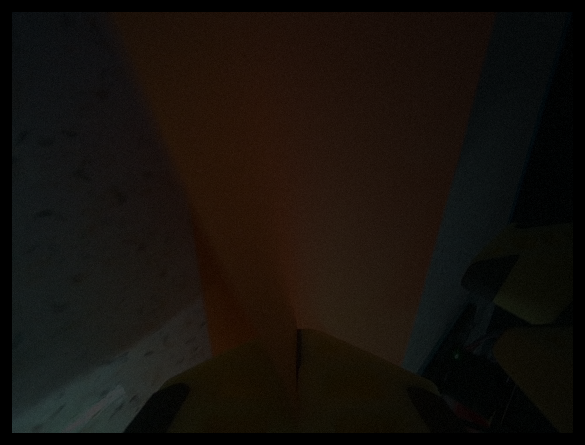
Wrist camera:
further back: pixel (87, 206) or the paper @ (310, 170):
the paper @ (310, 170)
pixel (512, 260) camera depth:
153 millimeters
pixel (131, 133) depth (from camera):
74 millimeters
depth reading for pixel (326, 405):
56 millimeters
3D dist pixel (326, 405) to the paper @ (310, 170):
63 millimeters
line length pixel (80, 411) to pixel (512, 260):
170 millimeters
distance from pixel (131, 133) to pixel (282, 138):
37 millimeters
